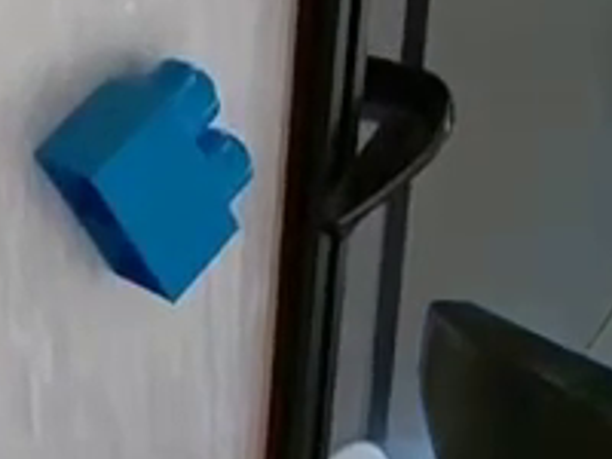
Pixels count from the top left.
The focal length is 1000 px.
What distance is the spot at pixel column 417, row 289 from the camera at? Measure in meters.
About 2.21 meters
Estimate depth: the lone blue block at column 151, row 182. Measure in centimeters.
About 32 centimeters
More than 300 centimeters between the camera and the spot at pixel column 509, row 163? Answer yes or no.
No
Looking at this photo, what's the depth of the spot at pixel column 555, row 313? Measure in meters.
About 2.72 meters
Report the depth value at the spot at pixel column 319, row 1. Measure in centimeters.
About 39 centimeters
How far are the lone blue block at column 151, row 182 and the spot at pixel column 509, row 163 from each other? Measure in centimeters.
About 208 centimeters
